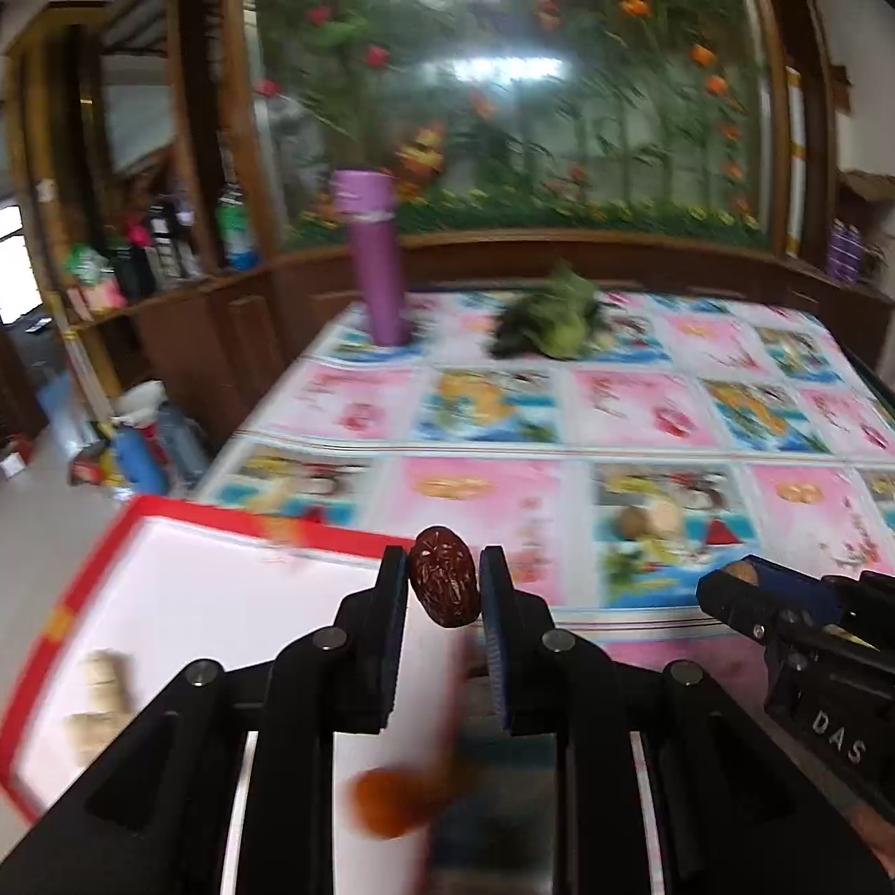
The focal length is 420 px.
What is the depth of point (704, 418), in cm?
34.1
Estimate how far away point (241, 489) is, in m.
0.32
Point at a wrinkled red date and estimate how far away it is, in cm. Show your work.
Location: (443, 566)
Opposite edges: (433, 526), (453, 627)
Apparent span = sqrt((453 - 433)**2 + (627 - 526)**2) = 103 px
Physical span ~ 3.3 cm
Depth = focal length * physical span / apparent span = 420 * 3.3 / 103 = 13.5 cm
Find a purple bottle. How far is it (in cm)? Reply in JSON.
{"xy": [362, 194], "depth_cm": 39.8}
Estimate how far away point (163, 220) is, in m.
1.24
